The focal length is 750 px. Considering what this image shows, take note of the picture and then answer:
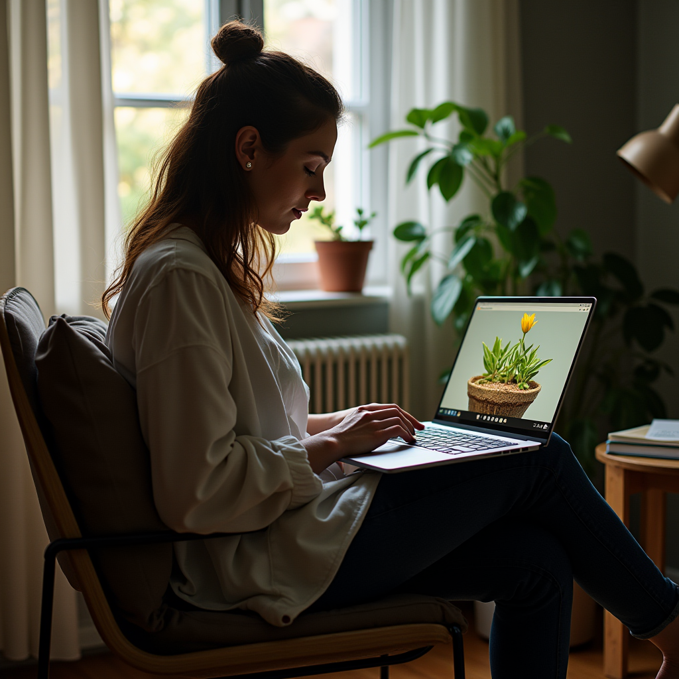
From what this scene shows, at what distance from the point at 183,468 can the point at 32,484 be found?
1097 millimetres

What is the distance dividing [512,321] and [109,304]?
1.14m

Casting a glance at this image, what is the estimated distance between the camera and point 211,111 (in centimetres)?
113

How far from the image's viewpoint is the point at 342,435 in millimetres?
1106

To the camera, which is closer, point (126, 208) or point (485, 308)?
point (485, 308)

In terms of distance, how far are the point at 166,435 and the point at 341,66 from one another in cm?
190

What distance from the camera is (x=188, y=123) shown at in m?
1.17

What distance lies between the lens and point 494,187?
2.17 m

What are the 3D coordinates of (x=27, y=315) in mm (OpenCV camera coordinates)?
(-442, -33, 1062)

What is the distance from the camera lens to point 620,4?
263 centimetres

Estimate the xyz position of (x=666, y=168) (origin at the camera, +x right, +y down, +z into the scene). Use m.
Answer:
(0.70, -0.37, 1.62)

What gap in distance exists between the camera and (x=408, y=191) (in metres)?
2.33

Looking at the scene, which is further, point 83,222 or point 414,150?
point 414,150

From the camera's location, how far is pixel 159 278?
3.14 feet

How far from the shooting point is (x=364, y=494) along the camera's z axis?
3.48ft

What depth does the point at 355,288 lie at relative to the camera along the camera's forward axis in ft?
7.74

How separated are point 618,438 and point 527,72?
1393mm

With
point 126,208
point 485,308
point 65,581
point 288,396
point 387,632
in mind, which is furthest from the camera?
point 126,208

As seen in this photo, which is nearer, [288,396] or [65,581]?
[288,396]

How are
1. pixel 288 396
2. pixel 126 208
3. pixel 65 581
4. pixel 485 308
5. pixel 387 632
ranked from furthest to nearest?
1. pixel 126 208
2. pixel 65 581
3. pixel 485 308
4. pixel 288 396
5. pixel 387 632

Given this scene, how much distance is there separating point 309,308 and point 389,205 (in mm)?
428

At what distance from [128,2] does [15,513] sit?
1445mm

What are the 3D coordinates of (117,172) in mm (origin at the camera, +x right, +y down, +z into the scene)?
(-576, -435, 1946)
